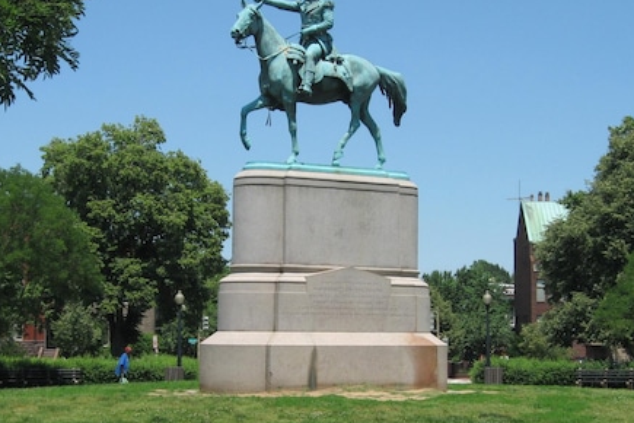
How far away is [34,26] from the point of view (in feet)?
44.4

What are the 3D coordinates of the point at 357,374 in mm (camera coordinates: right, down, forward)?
(929, 3696, 22626)

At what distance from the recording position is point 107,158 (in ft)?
189

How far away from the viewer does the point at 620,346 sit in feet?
177

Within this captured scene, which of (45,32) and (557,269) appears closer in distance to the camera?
(45,32)

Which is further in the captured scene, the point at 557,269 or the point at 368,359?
the point at 557,269

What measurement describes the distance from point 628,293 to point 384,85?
684 inches

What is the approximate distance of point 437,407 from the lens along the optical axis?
19100mm

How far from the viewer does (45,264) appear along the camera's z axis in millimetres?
38121

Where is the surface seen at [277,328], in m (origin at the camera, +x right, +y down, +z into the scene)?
(-0.89, 2.66, 22.58)

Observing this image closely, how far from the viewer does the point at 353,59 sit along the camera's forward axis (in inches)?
979

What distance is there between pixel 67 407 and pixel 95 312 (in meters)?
41.9

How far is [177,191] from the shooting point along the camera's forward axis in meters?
59.0

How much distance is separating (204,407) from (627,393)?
1127 cm

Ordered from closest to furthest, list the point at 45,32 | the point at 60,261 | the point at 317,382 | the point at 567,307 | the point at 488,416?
the point at 45,32 < the point at 488,416 < the point at 317,382 < the point at 60,261 < the point at 567,307

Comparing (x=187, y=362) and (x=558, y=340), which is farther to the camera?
(x=558, y=340)

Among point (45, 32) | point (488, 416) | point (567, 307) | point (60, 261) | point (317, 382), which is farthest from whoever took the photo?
point (567, 307)

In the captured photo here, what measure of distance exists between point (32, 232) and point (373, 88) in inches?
719

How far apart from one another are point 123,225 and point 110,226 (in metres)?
1.06

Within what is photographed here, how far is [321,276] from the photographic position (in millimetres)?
23019

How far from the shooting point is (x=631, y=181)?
2004 inches

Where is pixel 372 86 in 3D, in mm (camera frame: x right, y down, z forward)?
(1406, -3161, 25217)

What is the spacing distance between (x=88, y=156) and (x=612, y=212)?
29181mm
